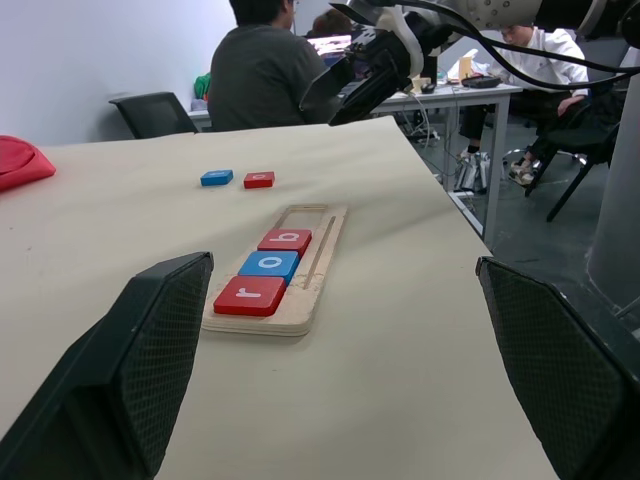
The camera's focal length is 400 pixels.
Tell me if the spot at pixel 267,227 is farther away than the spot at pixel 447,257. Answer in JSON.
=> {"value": true}
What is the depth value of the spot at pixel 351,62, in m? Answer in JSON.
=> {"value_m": 0.343}
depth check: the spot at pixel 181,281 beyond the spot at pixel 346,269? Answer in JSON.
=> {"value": false}
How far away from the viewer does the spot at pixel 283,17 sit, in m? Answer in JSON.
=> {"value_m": 0.995}
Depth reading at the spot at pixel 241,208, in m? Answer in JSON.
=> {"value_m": 0.353}
